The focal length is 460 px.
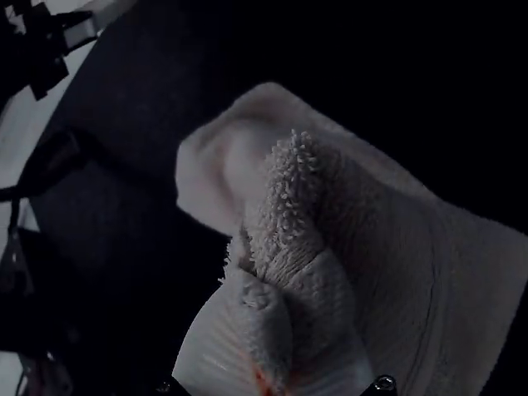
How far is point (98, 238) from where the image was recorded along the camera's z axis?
425 millimetres

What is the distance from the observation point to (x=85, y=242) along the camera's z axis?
0.437m

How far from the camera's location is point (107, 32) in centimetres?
52.1

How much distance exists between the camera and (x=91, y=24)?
243 mm

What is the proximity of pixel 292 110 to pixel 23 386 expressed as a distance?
17.88 inches

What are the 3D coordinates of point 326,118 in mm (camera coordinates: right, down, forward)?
(42, -53, 302)

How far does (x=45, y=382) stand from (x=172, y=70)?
339 millimetres

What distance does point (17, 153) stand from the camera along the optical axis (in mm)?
640

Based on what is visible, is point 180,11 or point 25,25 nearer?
point 25,25

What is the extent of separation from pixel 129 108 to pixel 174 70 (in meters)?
0.067

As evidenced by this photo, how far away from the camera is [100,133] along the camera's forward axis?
46.6 centimetres

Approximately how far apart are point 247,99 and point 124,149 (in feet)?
0.537

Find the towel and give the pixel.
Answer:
[389, 248]

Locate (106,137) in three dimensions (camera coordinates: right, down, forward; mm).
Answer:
(-166, -64, 456)

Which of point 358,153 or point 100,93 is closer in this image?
point 358,153

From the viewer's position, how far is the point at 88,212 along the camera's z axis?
44.5 cm

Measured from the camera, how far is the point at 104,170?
444mm
